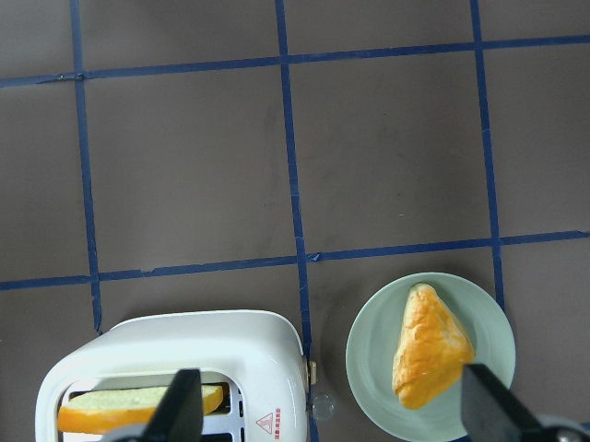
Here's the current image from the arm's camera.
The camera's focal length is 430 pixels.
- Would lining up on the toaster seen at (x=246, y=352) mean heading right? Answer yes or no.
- No.
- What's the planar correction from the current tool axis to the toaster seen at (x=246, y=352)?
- Move the gripper 5.5 cm to the left and 6.9 cm down.
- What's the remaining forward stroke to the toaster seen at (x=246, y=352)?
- I'd say 19.2 cm.
